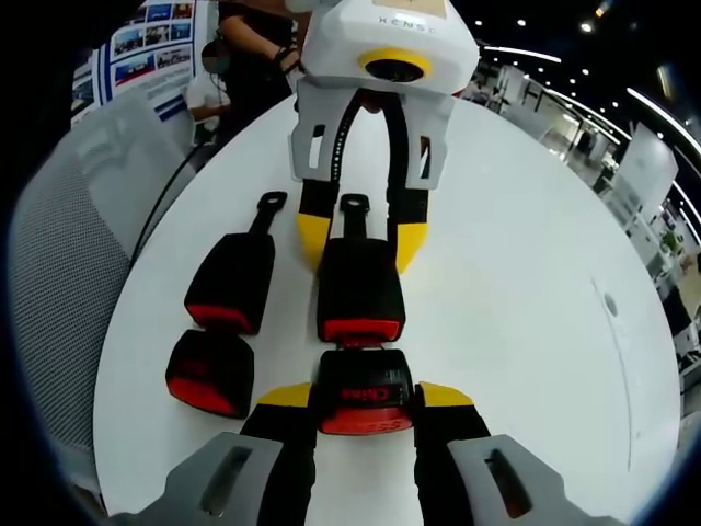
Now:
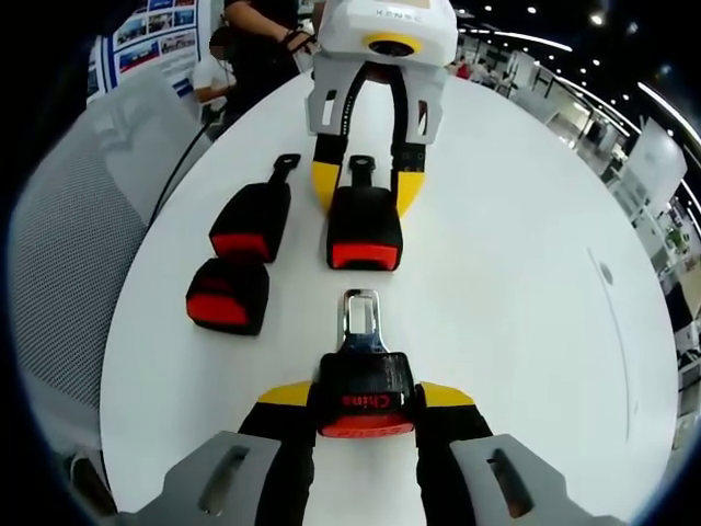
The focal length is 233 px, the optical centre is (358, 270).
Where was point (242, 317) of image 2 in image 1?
[226, 406]
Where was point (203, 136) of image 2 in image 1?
[187, 165]
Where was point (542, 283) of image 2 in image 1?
[550, 332]
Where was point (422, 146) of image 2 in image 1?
[424, 192]
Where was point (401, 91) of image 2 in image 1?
[399, 124]
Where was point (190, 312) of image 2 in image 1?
[171, 392]
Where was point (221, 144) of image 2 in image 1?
[204, 177]
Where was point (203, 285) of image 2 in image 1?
[181, 367]
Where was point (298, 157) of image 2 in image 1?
[284, 196]
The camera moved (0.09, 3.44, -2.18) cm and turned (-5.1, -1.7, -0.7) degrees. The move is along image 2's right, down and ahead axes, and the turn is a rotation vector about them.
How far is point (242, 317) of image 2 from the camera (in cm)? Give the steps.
In image 1: (226, 406)
Lens distortion: too large to triangulate
Depth by eye ≈ 12.3 cm
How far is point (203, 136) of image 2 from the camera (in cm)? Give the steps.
In image 1: (187, 165)
Lens distortion: too large to triangulate
Depth by eye ≈ 26.7 cm
